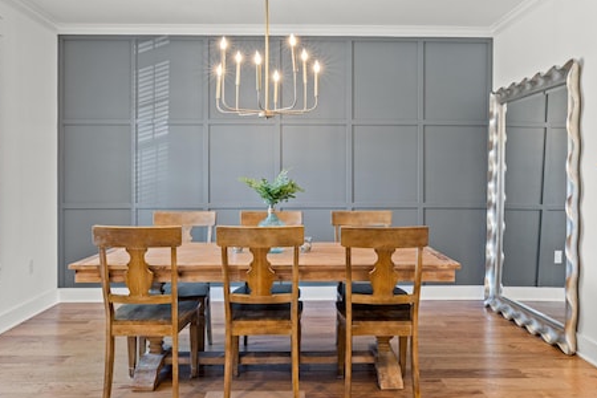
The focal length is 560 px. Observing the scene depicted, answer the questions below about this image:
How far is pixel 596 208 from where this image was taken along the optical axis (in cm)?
344

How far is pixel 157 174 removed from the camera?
522cm

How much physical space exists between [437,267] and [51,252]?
3.69 m

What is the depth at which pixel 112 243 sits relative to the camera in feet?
8.89

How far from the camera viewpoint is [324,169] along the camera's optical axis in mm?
5251

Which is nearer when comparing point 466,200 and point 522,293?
point 522,293

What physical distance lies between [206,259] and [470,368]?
68.1 inches

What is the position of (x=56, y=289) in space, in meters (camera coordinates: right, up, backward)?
(-2.22, -0.83, -5.19)

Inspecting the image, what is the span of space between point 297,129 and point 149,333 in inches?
112

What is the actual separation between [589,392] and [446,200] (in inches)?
96.4

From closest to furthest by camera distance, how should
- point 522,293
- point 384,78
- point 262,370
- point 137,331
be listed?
point 137,331 → point 262,370 → point 522,293 → point 384,78

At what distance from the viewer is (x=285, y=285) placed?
11.9 feet

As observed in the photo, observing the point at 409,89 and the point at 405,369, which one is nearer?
the point at 405,369

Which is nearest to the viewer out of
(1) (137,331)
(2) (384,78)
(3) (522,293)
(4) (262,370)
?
(1) (137,331)

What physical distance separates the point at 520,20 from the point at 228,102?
2642 mm

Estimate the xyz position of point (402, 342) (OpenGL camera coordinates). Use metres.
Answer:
(0.60, -0.83, -3.24)

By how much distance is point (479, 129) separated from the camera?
522 cm

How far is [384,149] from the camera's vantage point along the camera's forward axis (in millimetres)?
5245

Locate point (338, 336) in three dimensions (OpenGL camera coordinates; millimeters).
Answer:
(240, -811, -3331)

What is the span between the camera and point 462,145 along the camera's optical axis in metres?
5.23

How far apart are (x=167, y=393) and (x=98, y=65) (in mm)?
3318

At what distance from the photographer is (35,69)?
473 centimetres
